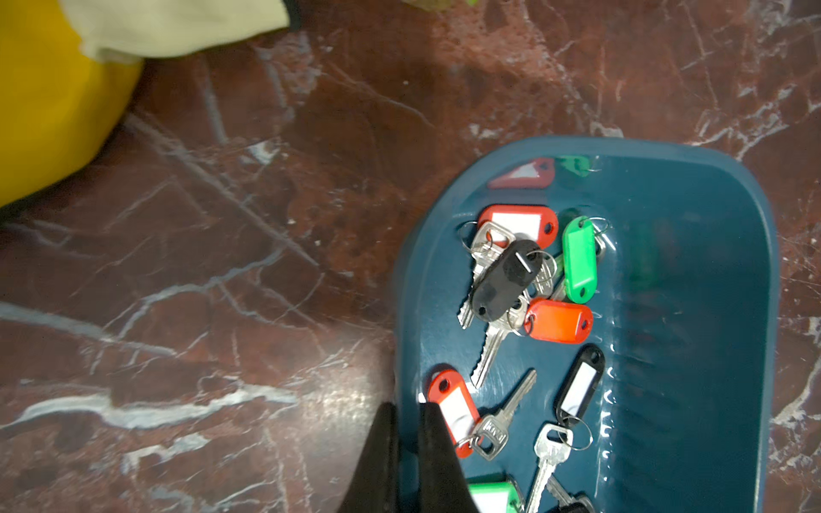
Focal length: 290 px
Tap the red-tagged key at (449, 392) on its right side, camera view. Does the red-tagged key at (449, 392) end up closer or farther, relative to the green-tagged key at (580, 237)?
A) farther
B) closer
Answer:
A) farther
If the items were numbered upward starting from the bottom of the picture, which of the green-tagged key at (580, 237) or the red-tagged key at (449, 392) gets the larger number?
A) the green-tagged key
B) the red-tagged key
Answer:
A) the green-tagged key
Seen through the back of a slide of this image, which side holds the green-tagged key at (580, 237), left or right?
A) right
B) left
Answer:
B) left
